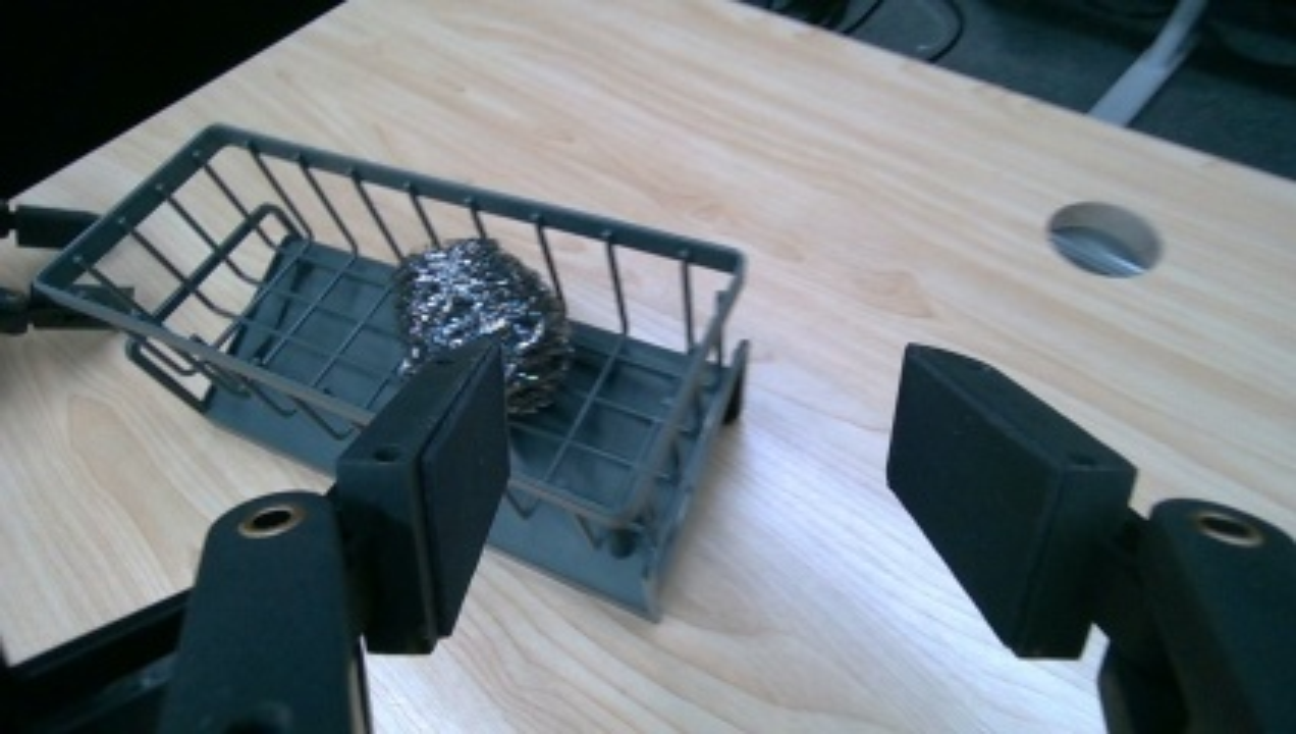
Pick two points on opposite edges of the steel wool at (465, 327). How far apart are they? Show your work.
Real size ≈ 5.3 cm
Edge pixels: (398, 327), (570, 327)
Apparent size = 570 - 398 = 172 px
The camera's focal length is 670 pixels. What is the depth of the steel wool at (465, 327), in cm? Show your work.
Distance = focal length * real size / apparent size = 670 * 5.3 / 172 = 20.6 cm
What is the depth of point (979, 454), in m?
0.079
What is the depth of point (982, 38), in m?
1.370
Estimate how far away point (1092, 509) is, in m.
0.067
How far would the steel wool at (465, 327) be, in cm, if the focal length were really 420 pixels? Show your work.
Distance = focal length * real size / apparent size = 420 * 5.3 / 172 = 12.9 cm
